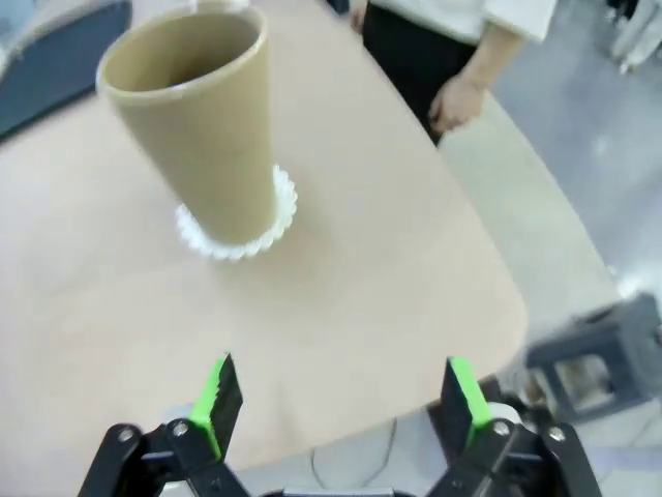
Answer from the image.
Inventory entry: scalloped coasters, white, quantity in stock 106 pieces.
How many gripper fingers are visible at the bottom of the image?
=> Two gripper fingers
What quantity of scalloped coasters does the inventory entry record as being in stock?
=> The entry records 106 pieces in stock.
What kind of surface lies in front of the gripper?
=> It is a pale, smooth tabletop with a rounded corner.
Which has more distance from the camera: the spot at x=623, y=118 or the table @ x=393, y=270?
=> The spot at x=623, y=118
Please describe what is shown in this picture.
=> A tan cup stands on a white scalloped coaster on a pale table, with a black and green gripper in the foreground and a person standing beyond the table.
